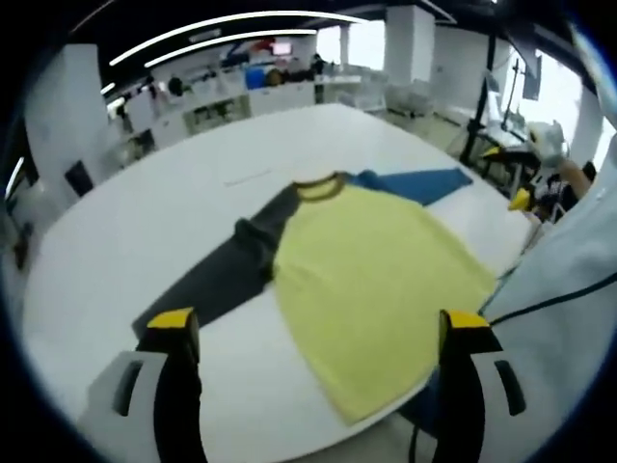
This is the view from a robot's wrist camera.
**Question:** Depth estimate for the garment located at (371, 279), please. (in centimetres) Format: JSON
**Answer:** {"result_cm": 30.4}

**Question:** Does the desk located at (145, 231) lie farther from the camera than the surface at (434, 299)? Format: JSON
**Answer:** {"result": true}

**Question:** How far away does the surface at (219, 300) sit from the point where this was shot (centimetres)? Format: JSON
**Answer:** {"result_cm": 27.9}

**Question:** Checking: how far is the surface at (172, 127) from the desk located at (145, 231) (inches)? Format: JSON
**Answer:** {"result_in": 77.6}

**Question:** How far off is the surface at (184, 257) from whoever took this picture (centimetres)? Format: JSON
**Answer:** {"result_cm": 33.7}

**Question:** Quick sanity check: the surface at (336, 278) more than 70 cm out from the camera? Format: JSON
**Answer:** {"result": false}

